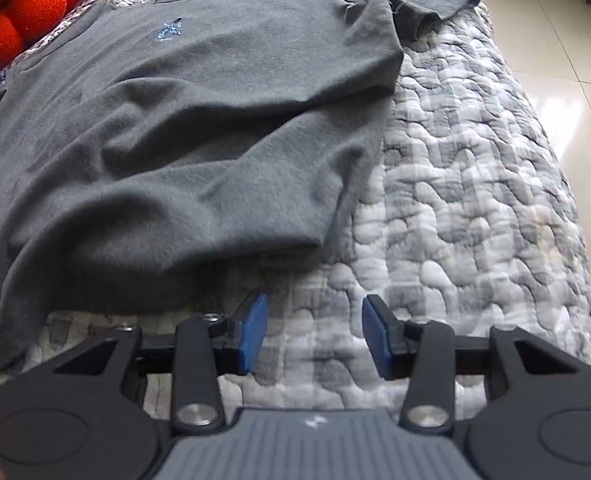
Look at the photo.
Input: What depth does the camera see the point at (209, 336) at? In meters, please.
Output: Maybe 0.088 m.
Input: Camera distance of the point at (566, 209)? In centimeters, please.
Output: That's 20.4 cm.
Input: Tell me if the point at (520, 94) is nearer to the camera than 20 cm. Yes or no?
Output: no
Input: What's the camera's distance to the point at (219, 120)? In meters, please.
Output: The camera is 0.242 m from the point at (219, 120).
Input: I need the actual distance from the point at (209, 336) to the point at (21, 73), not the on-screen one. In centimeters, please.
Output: roughly 46.1 cm
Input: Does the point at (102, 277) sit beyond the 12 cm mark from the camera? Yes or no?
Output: yes
